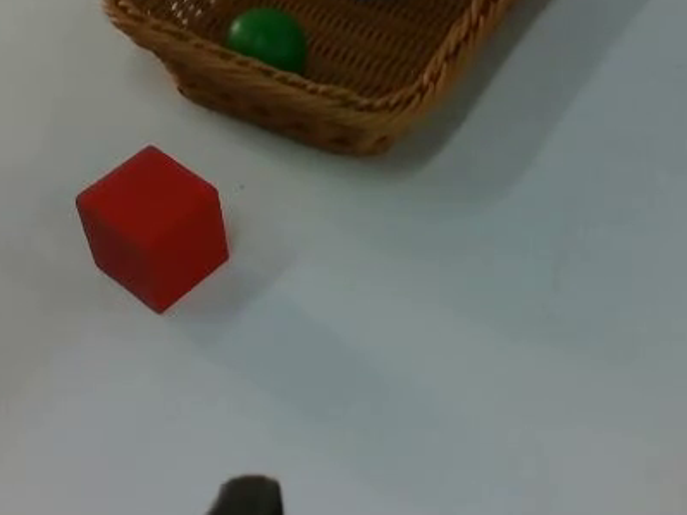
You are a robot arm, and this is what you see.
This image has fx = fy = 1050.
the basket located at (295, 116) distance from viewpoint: 536 millimeters
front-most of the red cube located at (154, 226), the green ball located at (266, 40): The red cube
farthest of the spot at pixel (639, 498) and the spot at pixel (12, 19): The spot at pixel (12, 19)
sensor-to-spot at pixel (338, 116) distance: 500 millimeters
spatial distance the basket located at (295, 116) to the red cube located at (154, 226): 109 millimeters
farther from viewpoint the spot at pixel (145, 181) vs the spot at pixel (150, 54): The spot at pixel (150, 54)
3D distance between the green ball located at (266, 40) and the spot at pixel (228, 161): 66 millimeters
